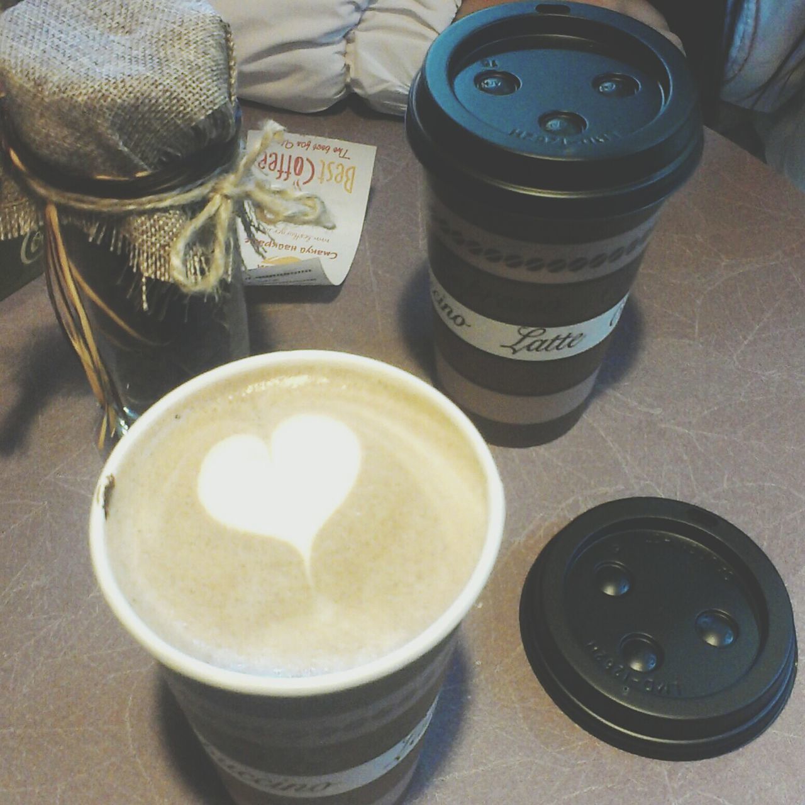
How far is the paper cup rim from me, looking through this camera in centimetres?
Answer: 27.9 centimetres
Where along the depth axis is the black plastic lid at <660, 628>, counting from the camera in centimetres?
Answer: 40.5 centimetres
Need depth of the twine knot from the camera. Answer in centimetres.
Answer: 38.3 centimetres
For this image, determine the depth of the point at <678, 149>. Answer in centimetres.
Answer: 38.3 centimetres
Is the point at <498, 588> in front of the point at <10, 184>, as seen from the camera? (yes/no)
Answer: no
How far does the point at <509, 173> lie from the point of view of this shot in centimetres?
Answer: 37.3 centimetres
